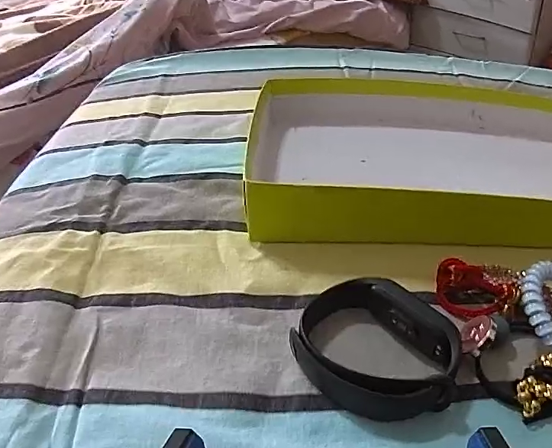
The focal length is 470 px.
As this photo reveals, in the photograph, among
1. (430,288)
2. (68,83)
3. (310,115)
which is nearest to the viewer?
(430,288)

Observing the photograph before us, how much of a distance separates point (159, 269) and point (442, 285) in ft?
0.433

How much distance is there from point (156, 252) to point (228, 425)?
4.12 inches

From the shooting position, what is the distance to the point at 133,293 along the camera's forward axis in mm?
210

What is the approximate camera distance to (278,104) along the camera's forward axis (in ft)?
1.118

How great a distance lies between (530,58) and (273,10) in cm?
74.8

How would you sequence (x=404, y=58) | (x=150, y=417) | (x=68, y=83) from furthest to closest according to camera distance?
(x=68, y=83) > (x=404, y=58) > (x=150, y=417)

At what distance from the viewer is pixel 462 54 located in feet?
4.266

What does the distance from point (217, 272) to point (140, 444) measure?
91 millimetres

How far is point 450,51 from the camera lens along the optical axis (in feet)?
4.301

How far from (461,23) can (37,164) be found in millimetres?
1294

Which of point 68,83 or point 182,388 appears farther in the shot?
point 68,83

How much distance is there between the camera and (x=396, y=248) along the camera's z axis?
0.228m

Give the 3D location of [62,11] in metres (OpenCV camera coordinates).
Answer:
(-0.728, -0.744, 1.359)

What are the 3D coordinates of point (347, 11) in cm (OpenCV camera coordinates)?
(16.3, -55.6, 111.8)

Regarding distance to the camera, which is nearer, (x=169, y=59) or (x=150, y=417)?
(x=150, y=417)

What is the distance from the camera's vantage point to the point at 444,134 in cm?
32.6

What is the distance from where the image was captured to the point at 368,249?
228 mm

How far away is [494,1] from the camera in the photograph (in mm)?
1140

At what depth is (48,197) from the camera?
0.906 feet

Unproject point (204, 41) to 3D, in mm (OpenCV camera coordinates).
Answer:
(-156, -383, 923)

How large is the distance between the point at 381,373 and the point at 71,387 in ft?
0.409

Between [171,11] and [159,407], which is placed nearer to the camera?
[159,407]
